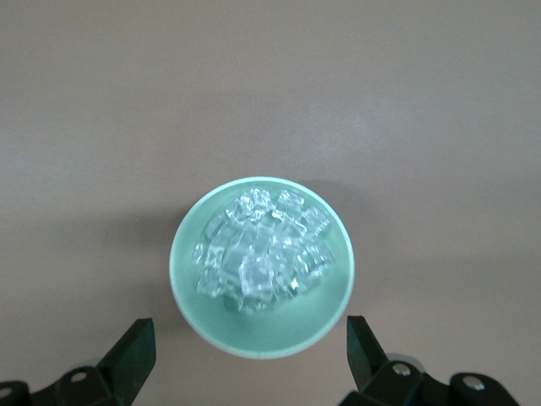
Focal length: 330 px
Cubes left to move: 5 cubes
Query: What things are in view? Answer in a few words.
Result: Green bowl, clear cubes, black gripper fingers.
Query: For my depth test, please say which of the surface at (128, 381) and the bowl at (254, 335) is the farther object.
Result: Probably the bowl at (254, 335).
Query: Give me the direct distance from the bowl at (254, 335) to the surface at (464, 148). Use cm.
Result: I'd say 23.6 centimeters.
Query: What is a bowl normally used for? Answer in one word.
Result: Holding
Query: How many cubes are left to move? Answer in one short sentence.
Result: There are 5 cubes left to move.
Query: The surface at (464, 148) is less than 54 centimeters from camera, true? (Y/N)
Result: Y
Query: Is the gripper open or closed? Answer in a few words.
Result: It is open.
